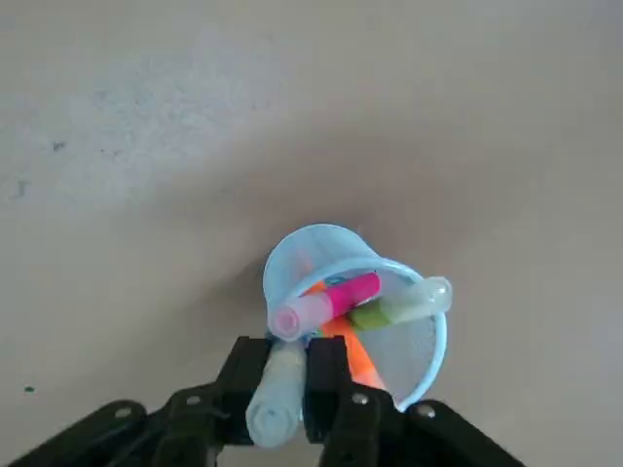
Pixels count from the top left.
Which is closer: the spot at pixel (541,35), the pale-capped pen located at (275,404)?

the pale-capped pen located at (275,404)

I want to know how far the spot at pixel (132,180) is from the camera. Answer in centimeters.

22.8cm

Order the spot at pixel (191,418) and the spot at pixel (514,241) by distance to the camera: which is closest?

the spot at pixel (191,418)

